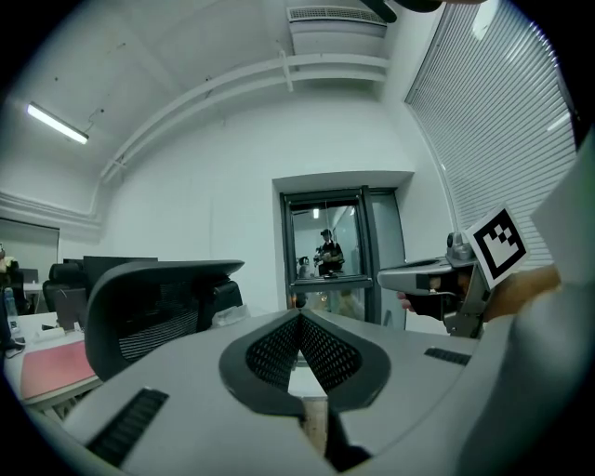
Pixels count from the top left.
<question>How far away from the viewer does point (333, 237) sit in meters? Return JSON.</question>
<answer>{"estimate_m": 1.32}</answer>
<question>camera to point (169, 203) distance pls
In meters, please. Return JSON.</question>
<answer>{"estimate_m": 1.21}</answer>
<question>Report the depth value at point (331, 206). In meters, please. Return JSON.</question>
<answer>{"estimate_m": 1.33}</answer>
<question>Which is the far one, point (380, 241) or point (258, 218)? Return JSON.</question>
<answer>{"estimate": "point (380, 241)"}</answer>
<question>Estimate the real-world distance between point (222, 152) and point (380, 241). In meters, please. Return JSON.</question>
<answer>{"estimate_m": 1.79}</answer>
